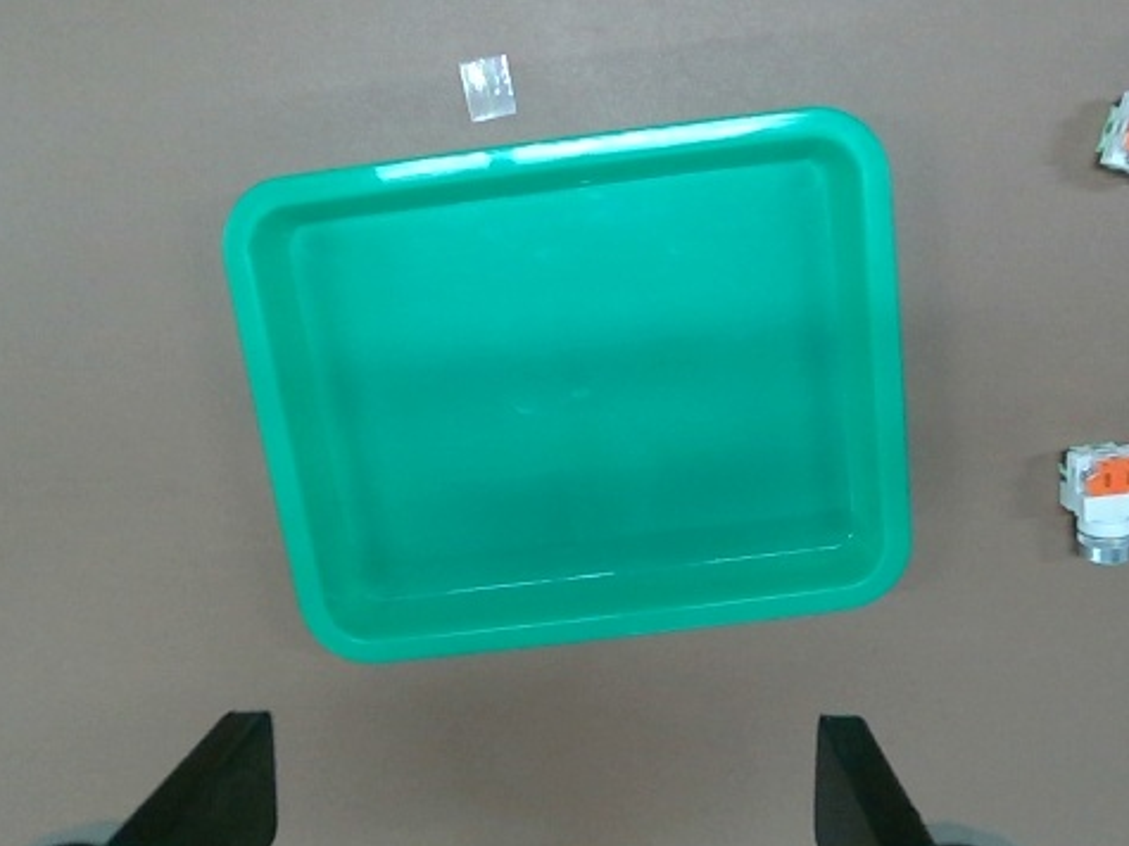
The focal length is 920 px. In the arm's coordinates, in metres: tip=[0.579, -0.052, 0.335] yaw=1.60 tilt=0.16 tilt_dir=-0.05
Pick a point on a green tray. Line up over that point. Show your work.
Green tray: pixel (576, 383)
Spot straight below the gripper: (595, 347)
Error right in the image ≈ -0.011 m
Error up in the image ≈ -0.020 m
Image right, in the arm's axes = (cos(yaw), sin(yaw)) = (cos(1.60), sin(1.60)) = (-0.029, 1.000)
Image up, in the arm's axes = (-sin(yaw), cos(yaw)) = (-1.000, -0.029)
Move = error right × image right + error up × image up = -0.011 × (-0.029, 1.000) + (-0.020) × (-1.000, -0.029) = (0.020, -0.010) m
Goal = tip + move = (0.579, -0.052) + (0.020, -0.010) = (0.599, -0.062) m
Length of the move = √(0.020² + (-0.010)²) = 0.022 m
Lined up already (within 0.02 m)? 0.022 ≥ 0.02, so no
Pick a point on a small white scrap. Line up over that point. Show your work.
Small white scrap: pixel (486, 79)
Spot straight below the gripper: (595, 347)
Error right in the image ≈ -0.054 m
Error up in the image ≈ 0.141 m
Image right, in the arm's axes = (cos(yaw), sin(yaw)) = (cos(1.60), sin(1.60)) = (-0.029, 1.000)
Image up, in the arm's axes = (-sin(yaw), cos(yaw)) = (-1.000, -0.029)
Move = error right × image right + error up × image up = -0.054 × (-0.029, 1.000) + 0.141 × (-1.000, -0.029) = (-0.139, -0.058) m
Goal = tip + move = (0.579, -0.052) + (-0.139, -0.058) = (0.440, -0.110) m
Length of the move = √((-0.139)² + (-0.058)²) = 0.151 m
Lined up already (within 0.02 m)? 0.151 ≥ 0.02, so no
